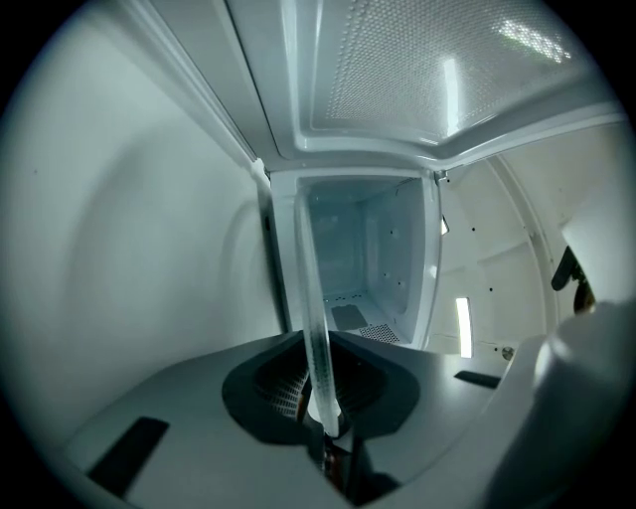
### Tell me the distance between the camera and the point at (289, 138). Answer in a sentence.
The range from the camera to the point at (289, 138) is 9.4 cm.

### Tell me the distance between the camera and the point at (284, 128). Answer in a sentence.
The range from the camera to the point at (284, 128) is 8.2 cm.

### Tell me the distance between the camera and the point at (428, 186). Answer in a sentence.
The range from the camera to the point at (428, 186) is 17.2 cm.

